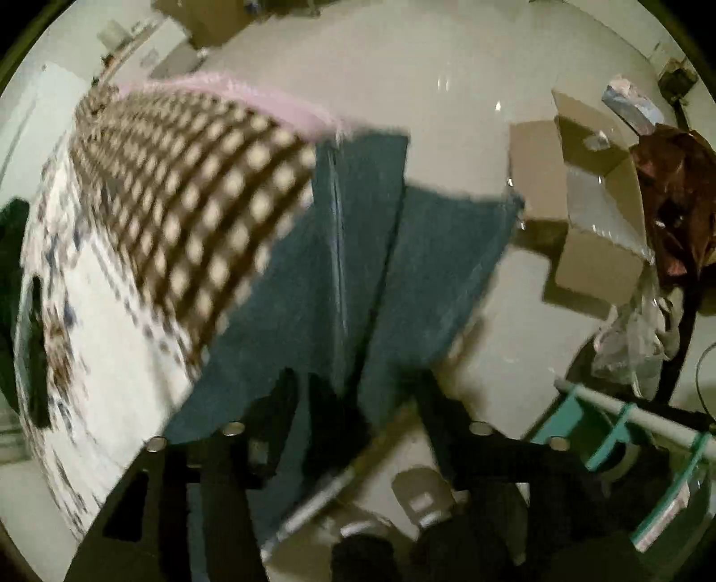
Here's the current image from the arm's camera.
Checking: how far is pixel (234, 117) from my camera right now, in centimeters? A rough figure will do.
I'd estimate 22 cm.

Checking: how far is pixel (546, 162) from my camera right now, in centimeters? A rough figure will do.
I'd estimate 49 cm.

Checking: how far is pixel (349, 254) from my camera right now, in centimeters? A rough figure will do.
I'd estimate 20 cm.

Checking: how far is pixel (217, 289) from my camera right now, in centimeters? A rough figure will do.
I'd estimate 22 cm.

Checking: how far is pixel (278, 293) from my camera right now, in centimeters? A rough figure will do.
I'd estimate 21 cm.

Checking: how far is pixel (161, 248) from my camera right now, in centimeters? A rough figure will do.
I'd estimate 21 cm.

